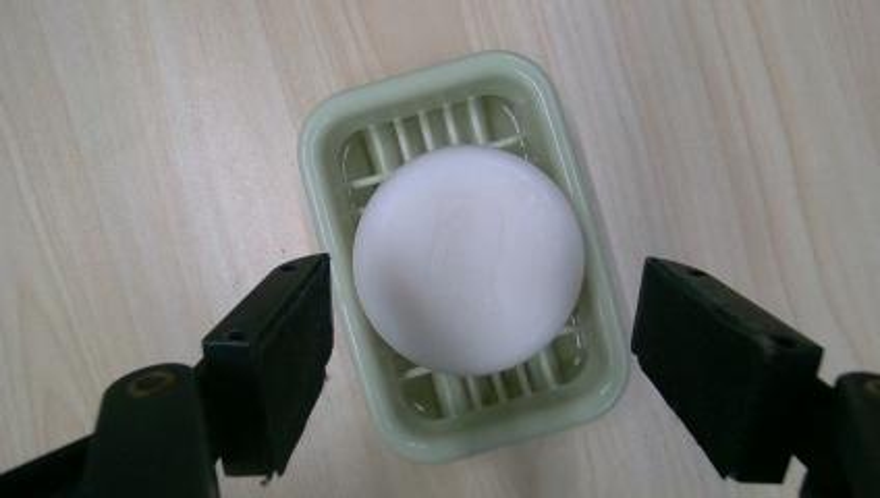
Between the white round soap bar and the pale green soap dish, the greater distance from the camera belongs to the pale green soap dish.
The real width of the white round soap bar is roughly sixty-two millimetres.
